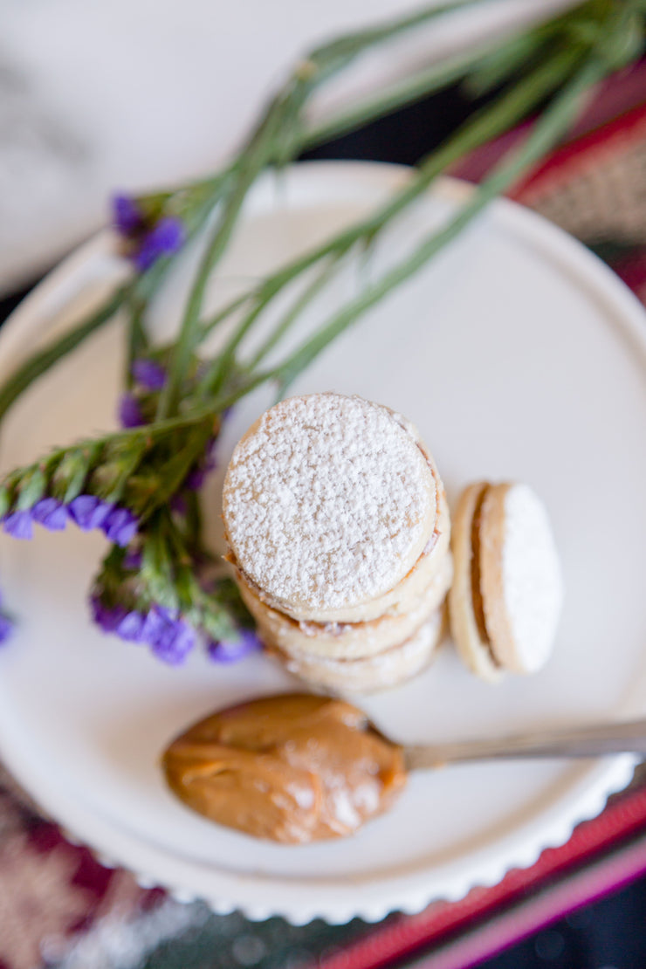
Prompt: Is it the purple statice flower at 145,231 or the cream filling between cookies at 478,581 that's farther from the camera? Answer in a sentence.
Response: The farther one is the purple statice flower.

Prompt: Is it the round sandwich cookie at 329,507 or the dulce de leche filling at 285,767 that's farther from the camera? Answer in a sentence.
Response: The farther one is the dulce de leche filling.

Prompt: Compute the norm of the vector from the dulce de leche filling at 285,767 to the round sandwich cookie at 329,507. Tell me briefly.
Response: Just about 3.2 inches.

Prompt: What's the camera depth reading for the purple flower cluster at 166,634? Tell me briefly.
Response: Roughly 10.6 inches from the viewpoint.

